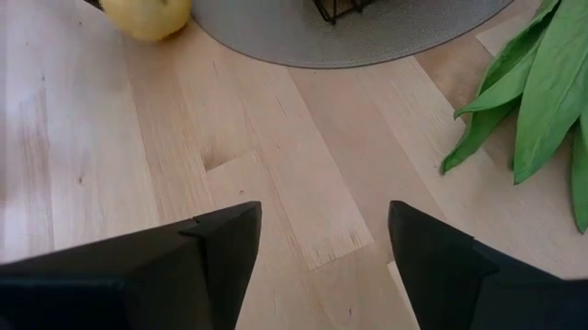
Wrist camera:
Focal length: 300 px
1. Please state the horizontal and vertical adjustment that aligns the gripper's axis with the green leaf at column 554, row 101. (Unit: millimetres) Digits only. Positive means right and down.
(134, -31)
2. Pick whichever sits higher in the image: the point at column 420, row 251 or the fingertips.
the fingertips
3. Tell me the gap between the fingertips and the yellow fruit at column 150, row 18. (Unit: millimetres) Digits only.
255
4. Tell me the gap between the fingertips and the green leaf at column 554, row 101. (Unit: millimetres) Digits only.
155
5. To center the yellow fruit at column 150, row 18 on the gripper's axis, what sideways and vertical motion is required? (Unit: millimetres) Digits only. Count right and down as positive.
(-139, -85)
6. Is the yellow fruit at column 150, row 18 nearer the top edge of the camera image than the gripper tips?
yes
